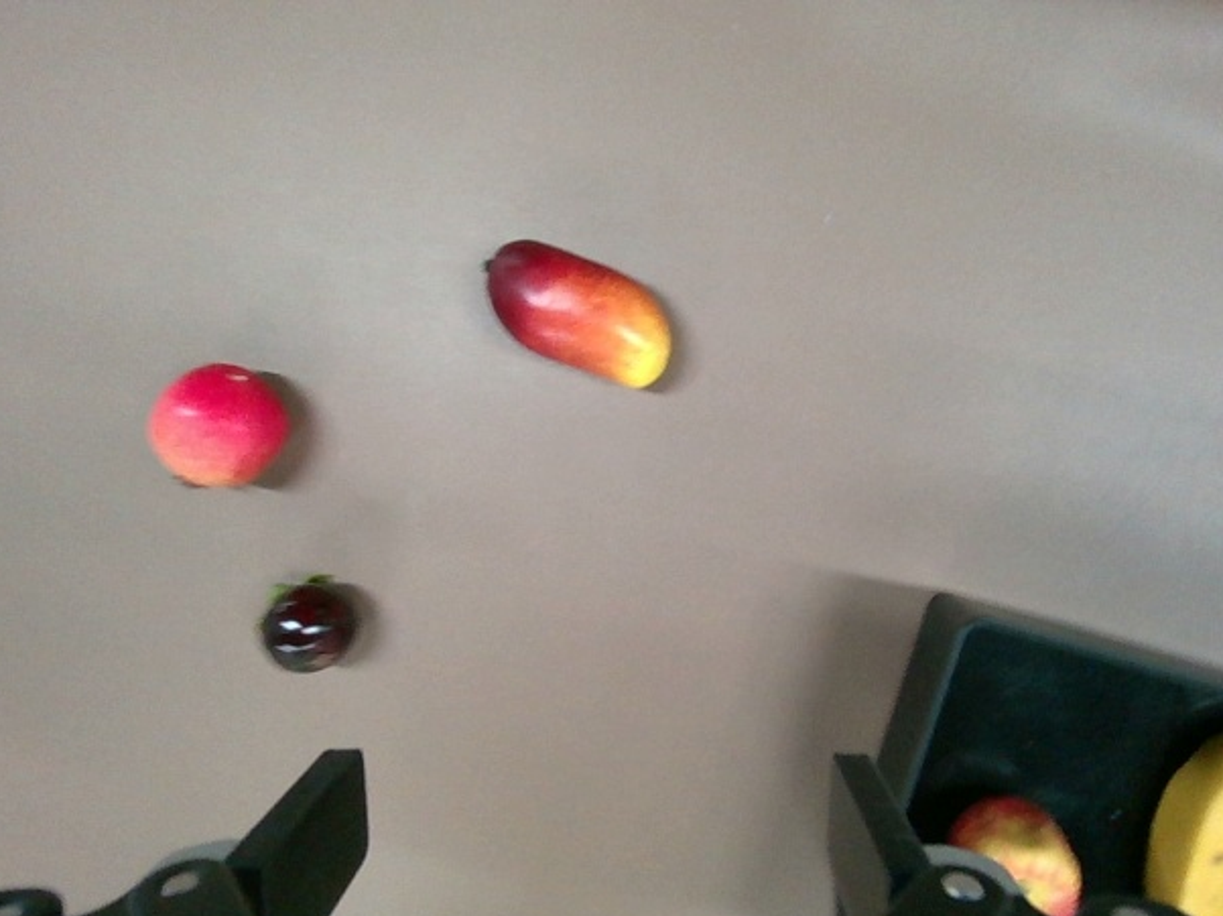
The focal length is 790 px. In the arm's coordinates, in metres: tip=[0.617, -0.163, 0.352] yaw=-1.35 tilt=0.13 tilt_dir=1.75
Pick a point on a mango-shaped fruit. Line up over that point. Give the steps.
Mango-shaped fruit: pixel (580, 313)
Where the gripper would land: (704, 545)
Offset right in the picture ≈ -0.065 m
Offset up in the picture ≈ 0.143 m
Picture right, in the arm's axes = (cos(yaw), sin(yaw)) = (cos(-1.35), sin(-1.35)) = (0.219, -0.976)
Picture up, in the arm's axes = (-sin(yaw), cos(yaw)) = (0.976, 0.219)
Move = offset right * picture right + offset up * picture up = -0.065 * (0.219, -0.976) + 0.143 * (0.976, 0.219) = (0.125, 0.095) m
Target = tip + move = (0.617, -0.163) + (0.125, 0.095) = (0.742, -0.068) m
Distance to move = sqrt(0.125^2 + 0.095^2) = 0.157 m
Already lined up (within 0.02 m)? 0.157 >= 0.02, so no
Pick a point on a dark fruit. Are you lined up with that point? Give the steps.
Dark fruit: pixel (307, 628)
Where the gripper would land: (704, 545)
Offset right in the picture ≈ -0.256 m
Offset up in the picture ≈ -0.047 m
Picture right, in the arm's axes = (cos(yaw), sin(yaw)) = (cos(-1.35), sin(-1.35)) = (0.219, -0.976)
Picture up, in the arm's axes = (-sin(yaw), cos(yaw)) = (0.976, 0.219)
Move = offset right * picture right + offset up * picture up = -0.256 * (0.219, -0.976) + (-0.047) * (0.976, 0.219) = (-0.102, 0.240) m
Target = tip + move = (0.617, -0.163) + (-0.102, 0.240) = (0.515, 0.077) m
Distance to move = sqrt((-0.102)^2 + 0.240^2) = 0.261 m
Lined up (within 0.02 m)? 0.261 >= 0.02, so no
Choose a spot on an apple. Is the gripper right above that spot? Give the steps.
Apple: pixel (218, 425)
Where the gripper would land: (704, 545)
Offset right in the picture ≈ -0.292 m
Offset up in the picture ≈ 0.085 m
Picture right, in the arm's axes = (cos(yaw), sin(yaw)) = (cos(-1.35), sin(-1.35)) = (0.219, -0.976)
Picture up, in the arm's axes = (-sin(yaw), cos(yaw)) = (0.976, 0.219)
Move = offset right * picture right + offset up * picture up = -0.292 * (0.219, -0.976) + 0.085 * (0.976, 0.219) = (0.019, 0.304) m
Target = tip + move = (0.617, -0.163) + (0.019, 0.304) = (0.636, 0.141) m
Distance to move = sqrt(0.019^2 + 0.304^2) = 0.305 m
Lined up (within 0.02 m)? 0.305 >= 0.02, so no
